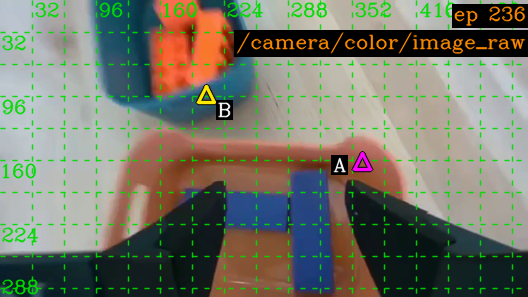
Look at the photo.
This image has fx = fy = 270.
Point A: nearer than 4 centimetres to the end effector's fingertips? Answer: no
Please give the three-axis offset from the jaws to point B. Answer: 5 centimetres to the left, 3 centimetres up and 7 centimetres forward
